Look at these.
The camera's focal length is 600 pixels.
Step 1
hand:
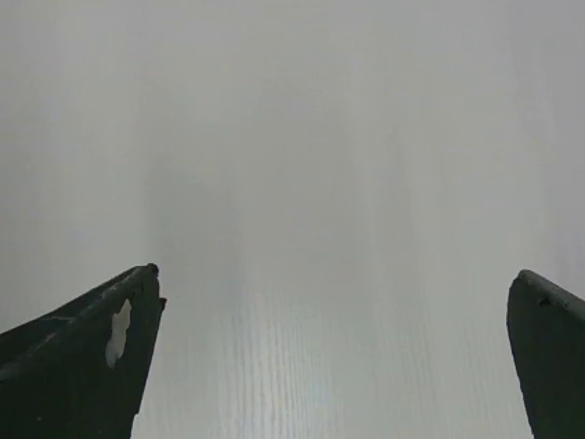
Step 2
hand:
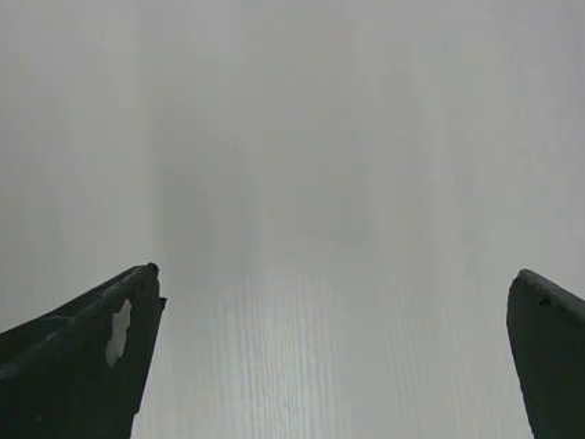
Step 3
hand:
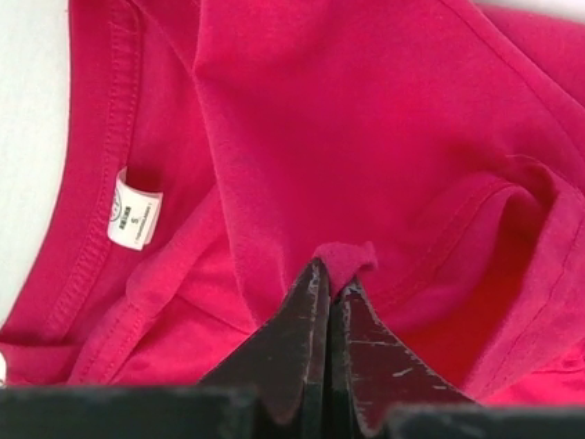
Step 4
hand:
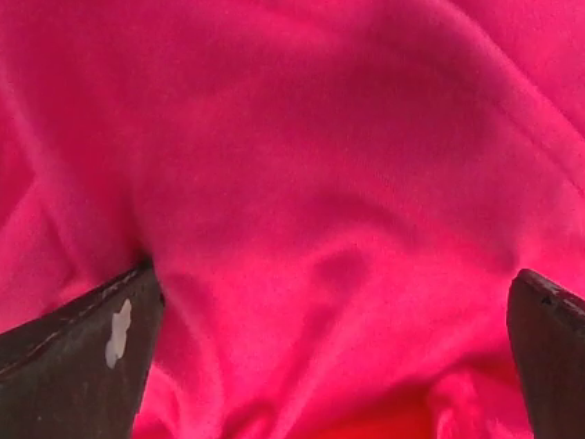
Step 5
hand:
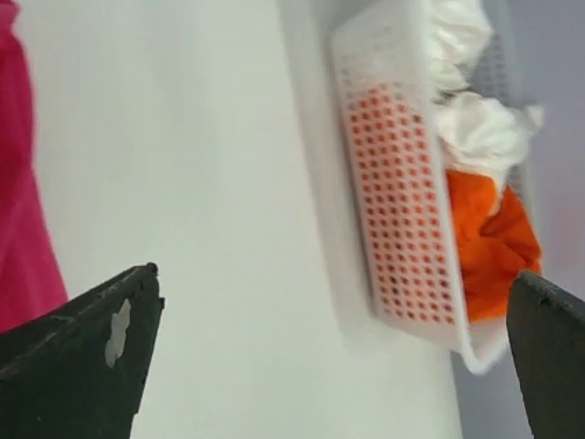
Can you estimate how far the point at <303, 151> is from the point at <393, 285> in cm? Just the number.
14.6
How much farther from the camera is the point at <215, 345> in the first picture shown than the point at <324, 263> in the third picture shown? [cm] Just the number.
18.0
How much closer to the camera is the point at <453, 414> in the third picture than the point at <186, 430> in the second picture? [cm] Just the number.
27.0
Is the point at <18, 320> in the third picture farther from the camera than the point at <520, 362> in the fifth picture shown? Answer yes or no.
yes
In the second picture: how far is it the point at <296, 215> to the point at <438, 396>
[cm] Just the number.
14.4
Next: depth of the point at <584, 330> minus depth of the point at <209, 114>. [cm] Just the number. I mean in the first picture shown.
-24.9
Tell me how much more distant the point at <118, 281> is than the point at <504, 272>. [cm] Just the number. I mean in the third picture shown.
4.2
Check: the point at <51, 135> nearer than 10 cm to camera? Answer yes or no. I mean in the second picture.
no
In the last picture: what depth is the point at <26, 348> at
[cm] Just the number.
9.7
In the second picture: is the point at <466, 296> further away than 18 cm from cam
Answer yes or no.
yes
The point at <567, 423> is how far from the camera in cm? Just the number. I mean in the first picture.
10.7
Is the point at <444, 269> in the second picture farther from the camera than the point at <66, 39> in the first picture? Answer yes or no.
yes
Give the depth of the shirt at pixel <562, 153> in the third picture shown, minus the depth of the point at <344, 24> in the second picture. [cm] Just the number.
-15.3
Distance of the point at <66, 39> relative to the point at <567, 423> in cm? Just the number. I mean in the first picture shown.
30.8
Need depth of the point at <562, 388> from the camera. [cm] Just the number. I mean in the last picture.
11.0
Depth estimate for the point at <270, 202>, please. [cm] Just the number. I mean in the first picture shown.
35.4
